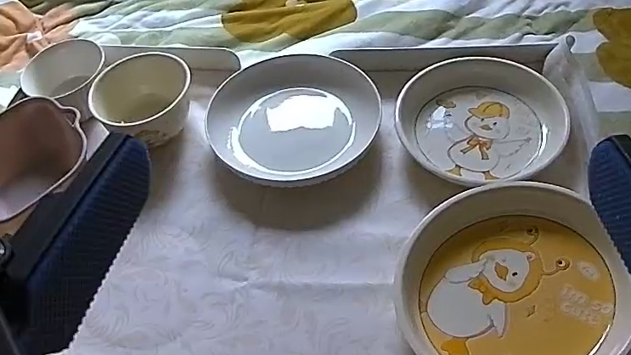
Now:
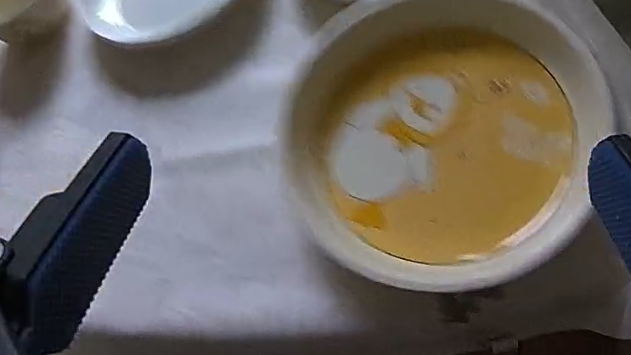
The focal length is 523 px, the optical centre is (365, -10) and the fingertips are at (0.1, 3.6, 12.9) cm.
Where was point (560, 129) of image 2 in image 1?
[604, 299]
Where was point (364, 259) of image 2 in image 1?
out of view
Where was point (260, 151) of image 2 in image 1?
[364, 289]
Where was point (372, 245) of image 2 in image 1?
out of view
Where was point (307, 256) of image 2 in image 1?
out of view
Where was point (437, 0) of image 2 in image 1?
[522, 194]
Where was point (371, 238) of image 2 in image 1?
out of view
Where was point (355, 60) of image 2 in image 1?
[455, 231]
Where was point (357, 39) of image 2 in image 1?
[461, 215]
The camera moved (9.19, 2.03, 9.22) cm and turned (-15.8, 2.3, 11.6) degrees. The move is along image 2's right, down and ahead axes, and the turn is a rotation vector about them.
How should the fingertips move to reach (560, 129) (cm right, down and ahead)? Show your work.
Match in image 1: (604, 299)
Lens distortion: too large to triangulate
Estimated depth ≈ 29.5 cm
Right of the camera ≈ 11.9 cm
Down from the camera ≈ 8.5 cm
From the fingertips = (right, down, depth) - fingertips = (11.9, 8.5, 29.5) - (0.1, 3.6, 12.9) = (11.8, 4.9, 16.6) cm
Between the fingers? no
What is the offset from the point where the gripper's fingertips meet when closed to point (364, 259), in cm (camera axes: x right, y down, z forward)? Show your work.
Match in image 1: out of view, so can't triangulate
Estimated depth ≈ 24.8 cm
Right of the camera ≈ 0.0 cm
Down from the camera ≈ 14.1 cm
From the fingertips = (right, down, depth) - fingertips = (0.0, 14.1, 24.8) - (0.1, 3.6, 12.9) = (-0.1, 10.5, 11.9) cm
Between the fingers? no
